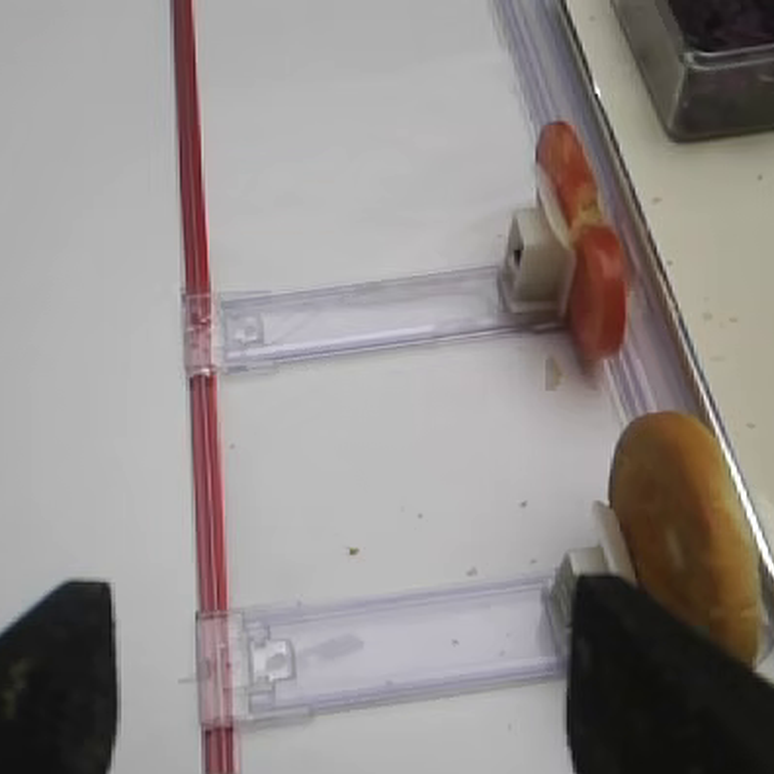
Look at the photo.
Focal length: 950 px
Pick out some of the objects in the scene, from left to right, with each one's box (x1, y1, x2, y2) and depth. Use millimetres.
1. tomato slice: [536, 121, 602, 235], 357 mm
2. tomato slice: [567, 225, 627, 364], 338 mm
3. brown bread bun: [610, 412, 764, 665], 262 mm

